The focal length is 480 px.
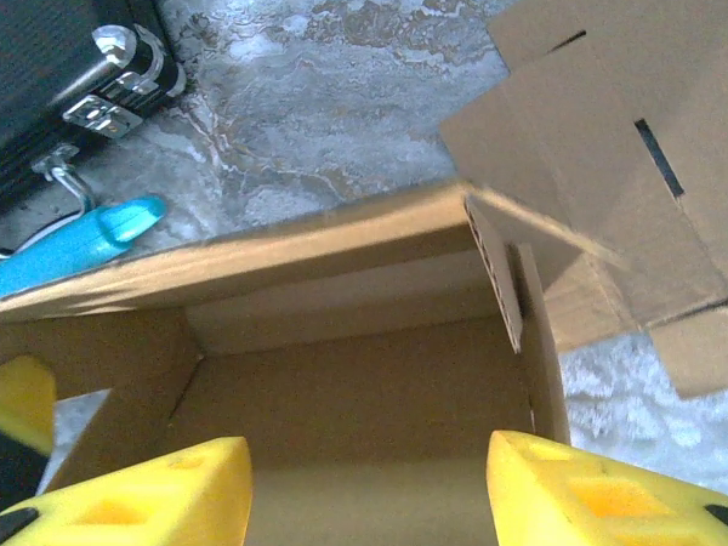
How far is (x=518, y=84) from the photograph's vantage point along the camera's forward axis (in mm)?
246

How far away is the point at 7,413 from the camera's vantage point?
170 millimetres

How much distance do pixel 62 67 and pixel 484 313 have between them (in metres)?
0.270

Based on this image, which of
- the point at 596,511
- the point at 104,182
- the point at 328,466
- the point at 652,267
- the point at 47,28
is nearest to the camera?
the point at 596,511

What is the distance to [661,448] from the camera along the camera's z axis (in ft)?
0.713

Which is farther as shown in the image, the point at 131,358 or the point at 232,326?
the point at 232,326

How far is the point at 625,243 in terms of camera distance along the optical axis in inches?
8.93

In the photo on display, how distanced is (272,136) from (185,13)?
0.115 meters

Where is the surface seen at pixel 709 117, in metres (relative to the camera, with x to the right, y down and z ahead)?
(0.161, -0.073, 0.219)

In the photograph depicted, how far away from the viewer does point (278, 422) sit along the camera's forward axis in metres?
0.232

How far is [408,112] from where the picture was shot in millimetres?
266

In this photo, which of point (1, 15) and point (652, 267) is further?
point (1, 15)

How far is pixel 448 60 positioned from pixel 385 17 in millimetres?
48

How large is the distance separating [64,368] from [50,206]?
19.7 centimetres

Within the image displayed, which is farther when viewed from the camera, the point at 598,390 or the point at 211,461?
the point at 598,390

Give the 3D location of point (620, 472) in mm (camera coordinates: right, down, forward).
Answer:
(39, 31, 72)

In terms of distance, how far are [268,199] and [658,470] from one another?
0.250m

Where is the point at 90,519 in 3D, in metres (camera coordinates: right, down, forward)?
(-0.039, 0.035, 0.066)

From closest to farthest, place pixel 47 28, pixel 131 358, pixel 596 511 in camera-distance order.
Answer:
pixel 596 511 < pixel 131 358 < pixel 47 28

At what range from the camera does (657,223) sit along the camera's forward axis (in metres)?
0.223

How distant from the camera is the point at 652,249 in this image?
0.223 meters

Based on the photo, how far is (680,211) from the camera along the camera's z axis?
220 millimetres

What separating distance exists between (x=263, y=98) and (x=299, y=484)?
225 mm
